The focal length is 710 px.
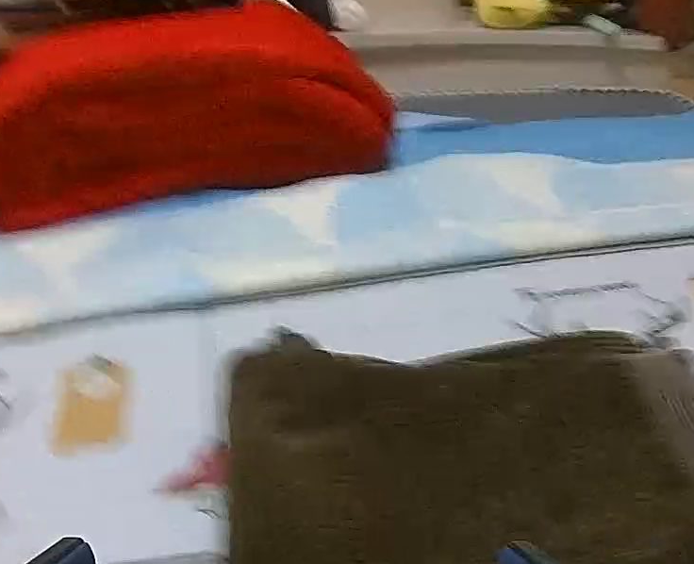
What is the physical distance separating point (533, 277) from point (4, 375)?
0.536 meters

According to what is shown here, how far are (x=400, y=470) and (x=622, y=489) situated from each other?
0.125 m

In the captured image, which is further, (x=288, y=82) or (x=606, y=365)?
(x=288, y=82)

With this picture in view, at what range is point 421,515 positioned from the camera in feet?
1.164

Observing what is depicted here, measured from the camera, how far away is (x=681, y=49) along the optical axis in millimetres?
1521

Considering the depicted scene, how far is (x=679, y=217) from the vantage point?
2.762 ft

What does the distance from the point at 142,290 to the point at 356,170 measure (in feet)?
1.273

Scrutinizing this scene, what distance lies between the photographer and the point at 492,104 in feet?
4.524

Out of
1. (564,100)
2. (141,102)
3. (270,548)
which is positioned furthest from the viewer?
(564,100)

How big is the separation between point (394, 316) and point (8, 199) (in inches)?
22.86

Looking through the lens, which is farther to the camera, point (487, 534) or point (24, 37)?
point (24, 37)

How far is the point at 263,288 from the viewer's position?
2.357ft

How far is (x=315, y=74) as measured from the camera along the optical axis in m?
0.906

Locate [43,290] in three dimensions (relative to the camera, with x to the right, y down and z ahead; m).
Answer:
(-0.344, 0.002, 0.753)

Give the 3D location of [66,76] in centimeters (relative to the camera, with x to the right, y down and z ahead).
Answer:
(-35.1, -27.2, 82.6)

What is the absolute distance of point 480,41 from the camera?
1459mm

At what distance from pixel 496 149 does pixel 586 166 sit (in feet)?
0.504

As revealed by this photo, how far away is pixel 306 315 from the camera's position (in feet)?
2.205

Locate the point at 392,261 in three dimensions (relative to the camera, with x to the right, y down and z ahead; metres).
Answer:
(0.049, -0.022, 0.752)

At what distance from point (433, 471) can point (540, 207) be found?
57.5 cm

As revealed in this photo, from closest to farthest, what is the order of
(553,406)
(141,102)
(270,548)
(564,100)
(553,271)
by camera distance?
1. (270,548)
2. (553,406)
3. (553,271)
4. (141,102)
5. (564,100)

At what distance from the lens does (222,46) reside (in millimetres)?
868

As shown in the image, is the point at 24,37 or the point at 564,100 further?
the point at 564,100
